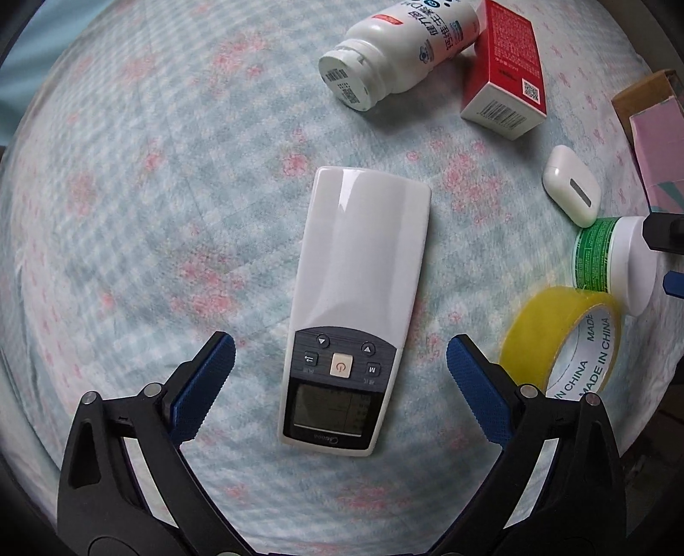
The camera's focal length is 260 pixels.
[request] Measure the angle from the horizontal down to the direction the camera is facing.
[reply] About 85°
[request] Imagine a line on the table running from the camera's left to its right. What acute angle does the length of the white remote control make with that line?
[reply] About 80°
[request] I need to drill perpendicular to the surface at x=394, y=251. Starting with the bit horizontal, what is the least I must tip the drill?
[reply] About 87°
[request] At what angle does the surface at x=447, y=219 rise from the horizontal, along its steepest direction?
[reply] About 0°
